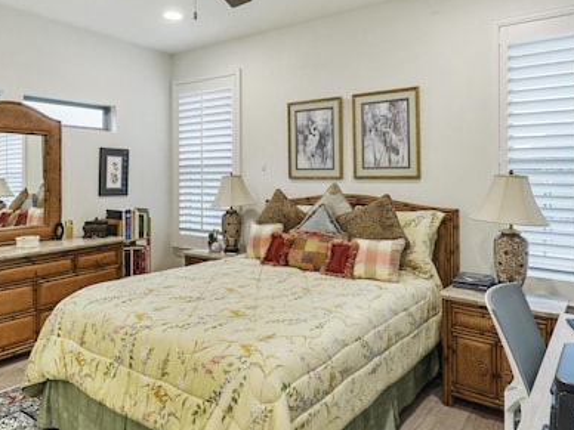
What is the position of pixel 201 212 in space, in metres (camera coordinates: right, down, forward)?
(-0.97, -0.05, 5.03)

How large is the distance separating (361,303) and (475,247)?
4.18ft

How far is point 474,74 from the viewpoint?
10.7 feet

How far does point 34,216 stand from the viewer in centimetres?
404

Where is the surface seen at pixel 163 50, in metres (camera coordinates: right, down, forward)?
(-1.45, -1.93, 5.01)

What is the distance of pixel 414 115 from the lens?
3543 millimetres

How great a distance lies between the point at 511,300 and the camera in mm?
1952

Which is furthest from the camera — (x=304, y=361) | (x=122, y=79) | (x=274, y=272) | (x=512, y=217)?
(x=122, y=79)

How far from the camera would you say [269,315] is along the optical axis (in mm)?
2311

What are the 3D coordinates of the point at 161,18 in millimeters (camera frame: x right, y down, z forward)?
(-1158, -1823, 3922)

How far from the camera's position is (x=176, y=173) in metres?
5.23

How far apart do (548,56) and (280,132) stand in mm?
2310

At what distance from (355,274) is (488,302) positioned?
1435mm

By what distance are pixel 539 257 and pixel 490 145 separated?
0.82 m

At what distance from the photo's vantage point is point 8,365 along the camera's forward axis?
11.8 feet

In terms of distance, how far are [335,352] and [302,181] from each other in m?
2.33

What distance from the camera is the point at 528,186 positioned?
283 centimetres

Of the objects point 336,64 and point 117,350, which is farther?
point 336,64

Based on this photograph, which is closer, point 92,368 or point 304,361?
point 304,361

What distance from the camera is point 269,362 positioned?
181cm

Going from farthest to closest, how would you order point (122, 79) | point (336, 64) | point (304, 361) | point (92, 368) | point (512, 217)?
point (122, 79), point (336, 64), point (512, 217), point (92, 368), point (304, 361)

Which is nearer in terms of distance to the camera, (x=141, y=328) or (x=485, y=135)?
(x=141, y=328)

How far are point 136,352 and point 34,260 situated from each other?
6.71ft
